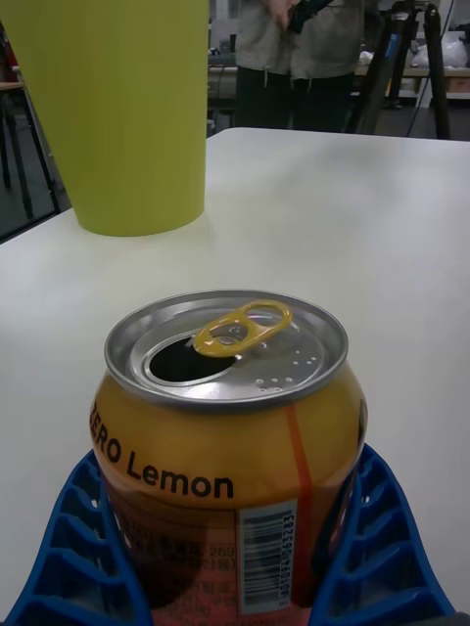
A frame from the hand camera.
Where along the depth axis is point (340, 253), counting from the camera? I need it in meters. 0.400
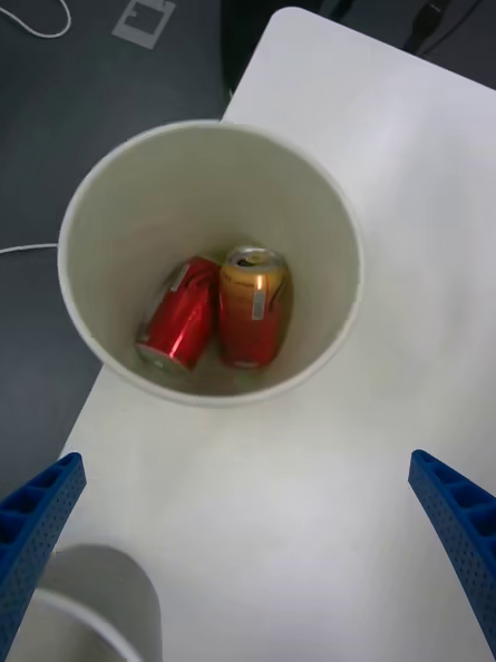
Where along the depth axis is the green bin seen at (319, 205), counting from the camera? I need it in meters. 0.351
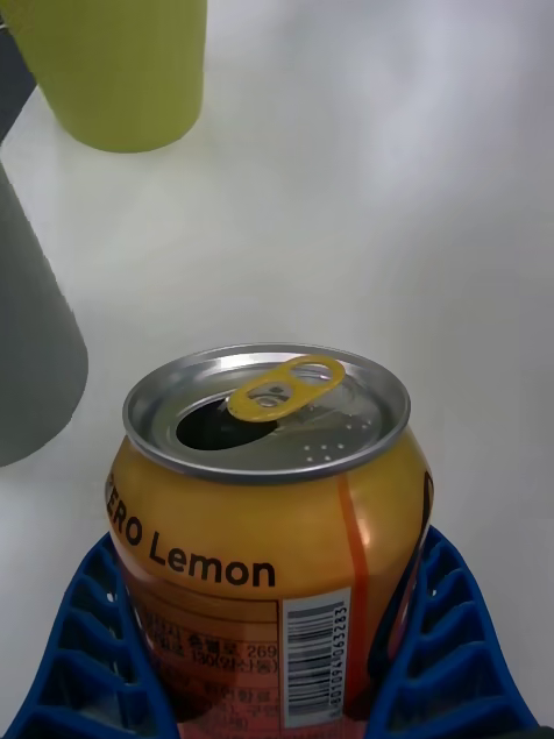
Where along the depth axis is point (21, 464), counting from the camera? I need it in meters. 0.357
